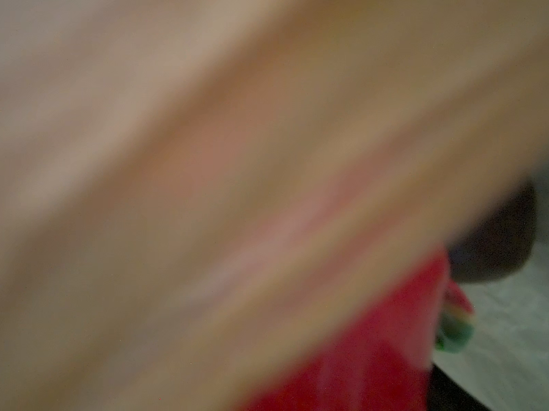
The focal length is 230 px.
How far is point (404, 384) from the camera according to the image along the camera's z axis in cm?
7.7

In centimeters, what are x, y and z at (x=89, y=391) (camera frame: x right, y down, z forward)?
(-4.9, 4.6, 5.9)

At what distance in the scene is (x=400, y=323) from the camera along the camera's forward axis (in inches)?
3.76

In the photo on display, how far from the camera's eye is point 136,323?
141 millimetres

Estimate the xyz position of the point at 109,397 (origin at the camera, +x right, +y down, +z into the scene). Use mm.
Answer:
(-56, 61, 76)

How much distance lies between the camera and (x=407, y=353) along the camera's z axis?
0.079 metres

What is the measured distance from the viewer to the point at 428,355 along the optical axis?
0.087 meters

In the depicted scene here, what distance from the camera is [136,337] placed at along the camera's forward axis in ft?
0.264

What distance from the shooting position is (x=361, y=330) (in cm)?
9.8

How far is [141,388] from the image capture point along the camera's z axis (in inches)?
4.77

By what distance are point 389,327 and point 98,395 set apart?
98mm

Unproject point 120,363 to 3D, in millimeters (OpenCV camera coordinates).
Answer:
(-49, 47, 72)

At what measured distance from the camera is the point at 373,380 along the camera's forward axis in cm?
8.3
